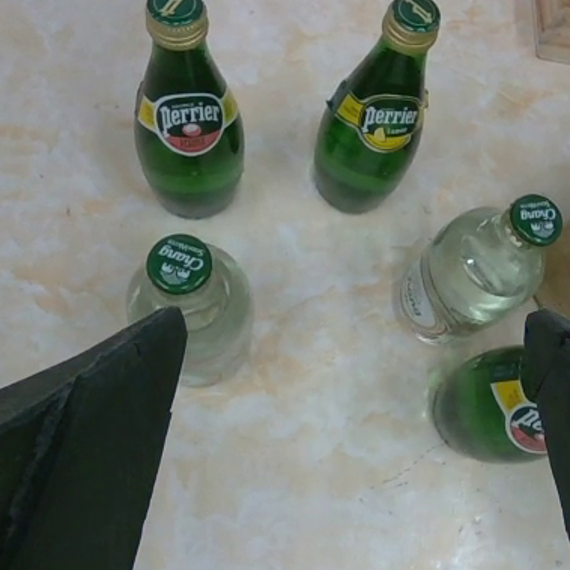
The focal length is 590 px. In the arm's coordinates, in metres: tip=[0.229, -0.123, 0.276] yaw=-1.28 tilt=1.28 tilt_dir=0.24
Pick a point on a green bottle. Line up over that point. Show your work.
Green bottle: pixel (472, 406)
Going straight down, the gripper lands at: (286, 434)
Error right in the image ≈ 0.099 m
Error up in the image ≈ 0.009 m
Image right, in the arm's axes = (cos(yaw), sin(yaw)) = (cos(-1.28), sin(-1.28)) = (0.287, -0.958)
Image up, in the arm's axes = (-sin(yaw), cos(yaw)) = (0.958, 0.287)
Move = error right × image right + error up × image up = 0.099 × (0.287, -0.958) + 0.009 × (0.958, 0.287) = (0.037, -0.092) m
Goal = tip + move = (0.229, -0.123) + (0.037, -0.092) = (0.266, -0.215) m
Length of the move = √(0.037² + (-0.092)²) = 0.099 m
Lined up before moving (within 0.02 m)? 0.099 ≥ 0.02, so no
